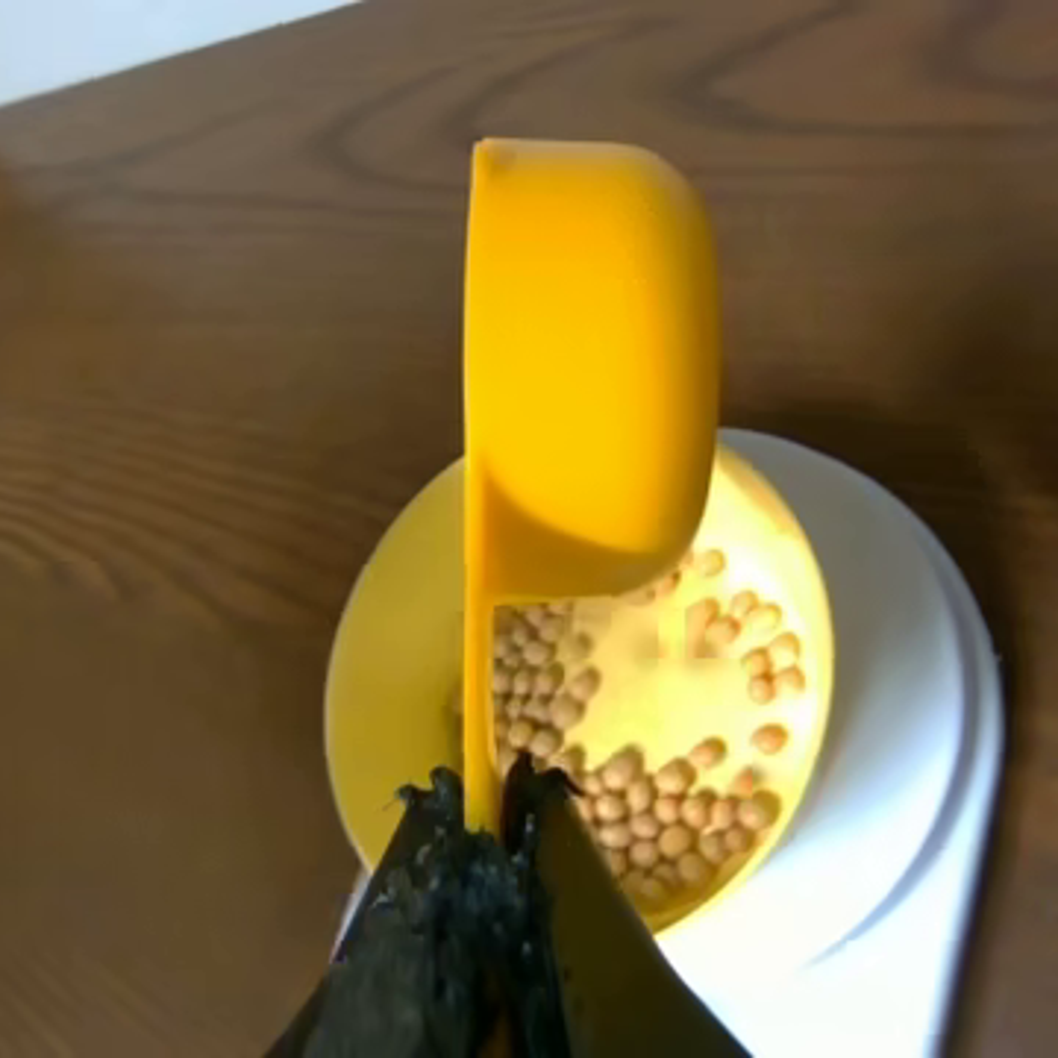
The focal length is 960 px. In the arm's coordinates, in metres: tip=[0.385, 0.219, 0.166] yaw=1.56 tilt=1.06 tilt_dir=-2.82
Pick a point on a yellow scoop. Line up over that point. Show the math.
Yellow scoop: at (592, 351)
Spot straight below the gripper: (806, 995)
Error right in the picture ≈ 0.022 m (measured parallel to the ground, though from here the point appears left of the landing spot)
Error up in the picture ≈ 0.049 m
Picture right, in the arm's axes = (cos(yaw), sin(yaw)) = (cos(1.56), sin(1.56)) = (0.011, 1.000)
Picture up, in the arm's axes = (-sin(yaw), cos(yaw)) = (-1.000, 0.011)
Move = error right × picture right + error up × picture up = 0.022 × (0.011, 1.000) + 0.049 × (-1.000, 0.011) = (-0.049, 0.023) m
New position = tip + move = (0.385, 0.219) + (-0.049, 0.023) = (0.336, 0.242) m
Distance to move = √((-0.049)² + 0.023²) = 0.054 m
Already lined up (within 0.02 m)? 0.054 ≥ 0.02, so no
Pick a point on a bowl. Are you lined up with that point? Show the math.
Bowl: at (360, 706)
Spot straight below the gripper: (806, 995)
Error right in the picture ≈ -0.084 m
Error up in the picture ≈ 0.062 m
Picture right, in the arm's axes = (cos(yaw), sin(yaw)) = (cos(1.56), sin(1.56)) = (0.011, 1.000)
Picture up, in the arm's axes = (-sin(yaw), cos(yaw)) = (-1.000, 0.011)
Move = error right × picture right + error up × picture up = -0.084 × (0.011, 1.000) + 0.062 × (-1.000, 0.011) = (-0.063, -0.083) m
New position = tip + move = (0.385, 0.219) + (-0.063, -0.083) = (0.322, 0.136) m
Distance to move = √((-0.063)² + (-0.083)²) = 0.104 m
Lined up (within 0.02 m)? 0.104 ≥ 0.02, so no
